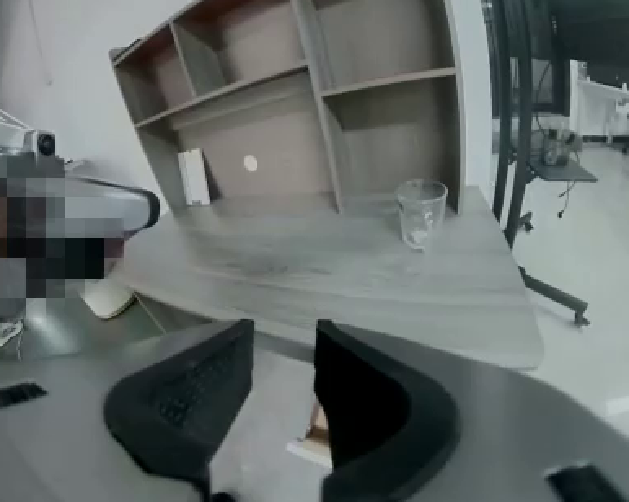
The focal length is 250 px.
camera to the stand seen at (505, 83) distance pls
0.779 m

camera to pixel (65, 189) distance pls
0.098 m

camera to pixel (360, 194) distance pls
0.635 m

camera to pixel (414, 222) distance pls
0.385 m

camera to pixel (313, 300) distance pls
0.386 m

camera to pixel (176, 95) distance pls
0.633 m

